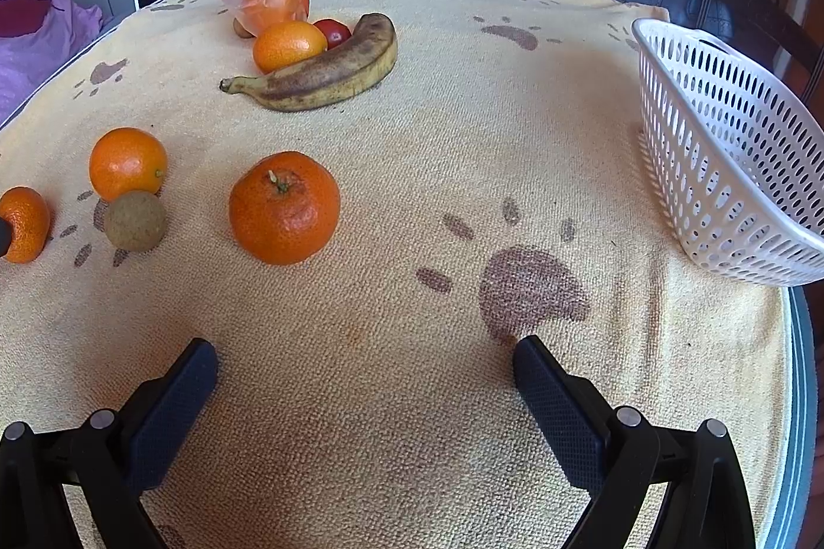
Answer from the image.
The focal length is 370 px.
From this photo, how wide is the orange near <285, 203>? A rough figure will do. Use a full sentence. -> The width of the orange near <285, 203> is 4 cm.
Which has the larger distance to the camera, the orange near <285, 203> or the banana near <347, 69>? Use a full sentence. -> Comparing how far the orange near <285, 203> and the banana near <347, 69> are from the camera, the farther is the banana.
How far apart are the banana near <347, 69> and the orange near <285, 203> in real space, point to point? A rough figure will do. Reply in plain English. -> Straight-line distance, the banana near <347, 69> to the orange near <285, 203>: 10 cm.
